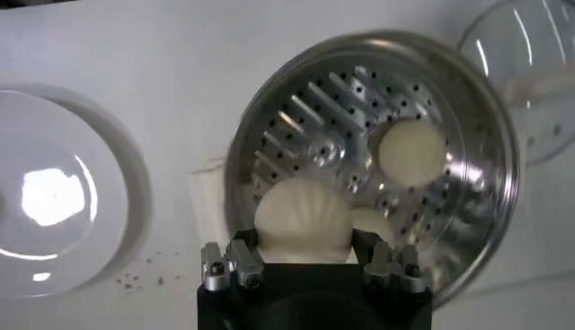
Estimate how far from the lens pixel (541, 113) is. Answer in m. 0.527 meters or so.
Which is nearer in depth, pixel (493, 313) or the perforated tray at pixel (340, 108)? The perforated tray at pixel (340, 108) sits closer.
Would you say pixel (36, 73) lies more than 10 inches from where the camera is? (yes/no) yes
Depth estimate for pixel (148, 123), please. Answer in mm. Somewhere near 464 millimeters.
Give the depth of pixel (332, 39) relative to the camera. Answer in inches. Somewhere near 10.2 inches.
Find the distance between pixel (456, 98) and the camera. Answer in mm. It's 331 millimeters away.
